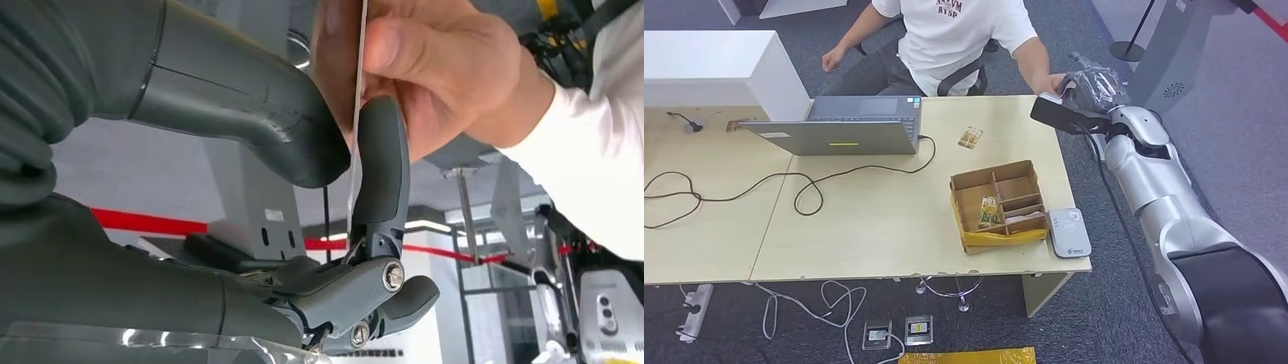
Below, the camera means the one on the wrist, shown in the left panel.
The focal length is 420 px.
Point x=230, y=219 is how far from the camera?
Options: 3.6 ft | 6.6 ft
3.6 ft
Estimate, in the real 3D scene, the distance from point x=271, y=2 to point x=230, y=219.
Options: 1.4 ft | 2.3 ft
2.3 ft
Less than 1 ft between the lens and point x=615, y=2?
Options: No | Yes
No
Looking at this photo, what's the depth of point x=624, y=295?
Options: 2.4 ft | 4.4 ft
4.4 ft
